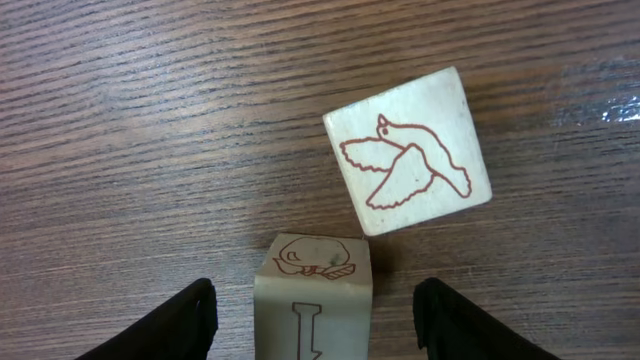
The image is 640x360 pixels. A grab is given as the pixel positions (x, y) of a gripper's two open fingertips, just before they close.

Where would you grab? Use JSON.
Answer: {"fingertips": [[311, 175], [490, 111]]}

